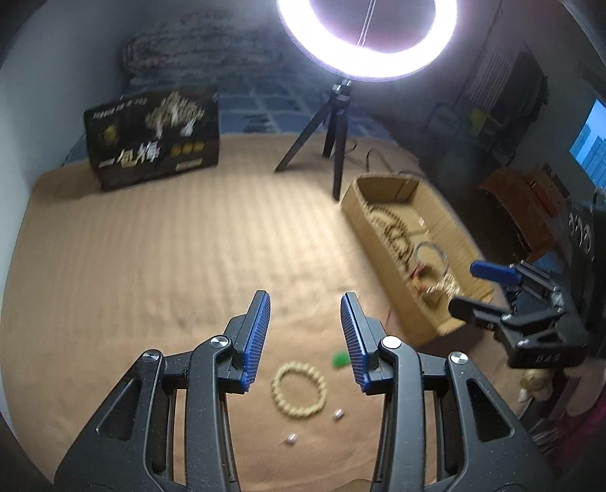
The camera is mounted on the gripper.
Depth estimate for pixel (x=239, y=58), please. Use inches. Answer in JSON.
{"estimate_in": 29.2}
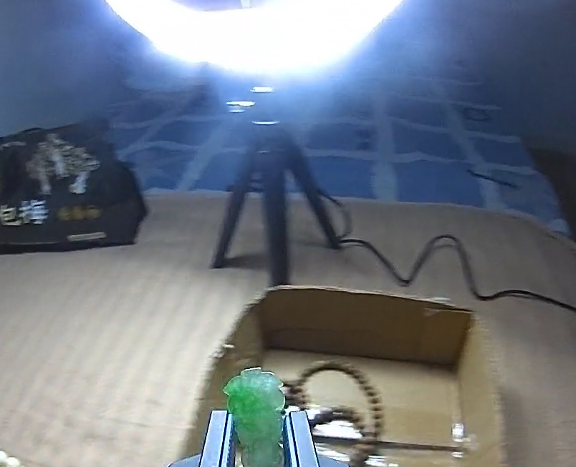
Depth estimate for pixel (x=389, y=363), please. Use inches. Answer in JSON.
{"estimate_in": 12.7}
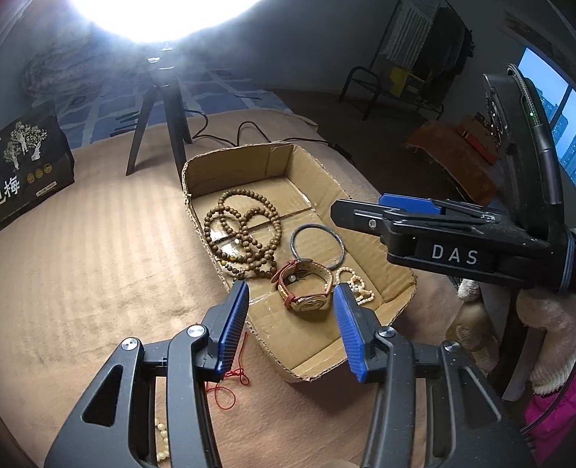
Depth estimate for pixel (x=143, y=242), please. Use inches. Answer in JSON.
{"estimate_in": 9.2}
